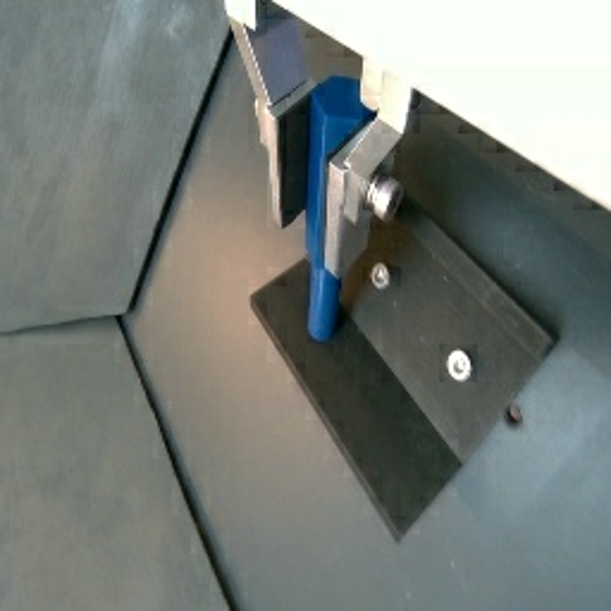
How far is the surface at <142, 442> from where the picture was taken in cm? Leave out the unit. 31.5
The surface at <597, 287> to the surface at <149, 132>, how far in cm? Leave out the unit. 30.8
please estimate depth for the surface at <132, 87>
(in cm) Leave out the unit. 29.7
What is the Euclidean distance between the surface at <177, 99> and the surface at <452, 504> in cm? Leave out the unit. 28.7
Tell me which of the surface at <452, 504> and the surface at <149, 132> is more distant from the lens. surface at <149, 132>
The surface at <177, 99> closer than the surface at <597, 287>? No
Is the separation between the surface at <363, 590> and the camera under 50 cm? Yes
